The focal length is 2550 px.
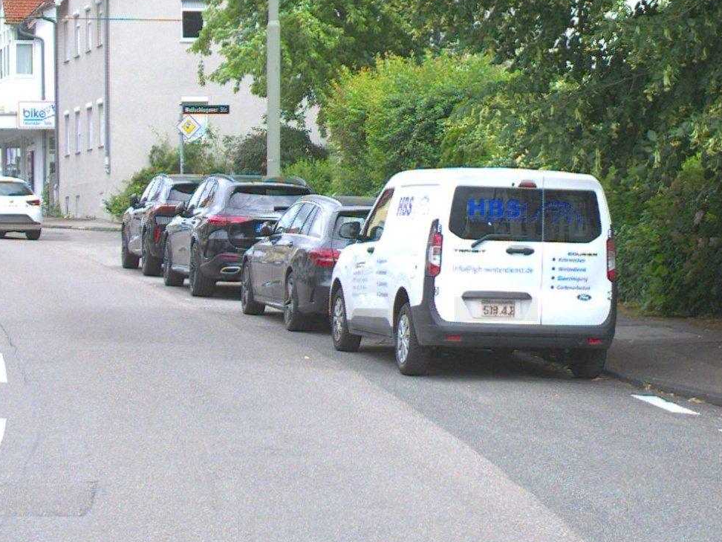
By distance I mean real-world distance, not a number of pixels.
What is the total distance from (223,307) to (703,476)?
56.3 feet

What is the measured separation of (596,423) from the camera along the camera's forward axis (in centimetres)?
1854

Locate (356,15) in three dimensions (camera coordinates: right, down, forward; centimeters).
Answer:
(-9, -575, 5774)

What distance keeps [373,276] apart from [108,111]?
54390mm

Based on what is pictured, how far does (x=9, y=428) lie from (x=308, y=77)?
3941cm

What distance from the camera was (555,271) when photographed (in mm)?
21406

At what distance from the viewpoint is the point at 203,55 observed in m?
73.9

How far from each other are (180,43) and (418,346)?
172ft

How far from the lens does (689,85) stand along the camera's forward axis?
69.5 ft

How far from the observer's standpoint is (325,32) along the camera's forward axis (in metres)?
56.0

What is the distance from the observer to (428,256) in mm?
21934

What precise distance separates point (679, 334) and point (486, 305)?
17.7ft

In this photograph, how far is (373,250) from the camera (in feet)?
79.5

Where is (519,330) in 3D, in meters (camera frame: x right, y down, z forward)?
(1.33, 0.49, 21.30)

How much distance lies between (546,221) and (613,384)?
1.65 m

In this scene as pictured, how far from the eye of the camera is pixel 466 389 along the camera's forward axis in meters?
21.2

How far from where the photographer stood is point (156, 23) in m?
73.5

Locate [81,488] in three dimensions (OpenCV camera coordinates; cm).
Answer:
(-151, 117, 1376)
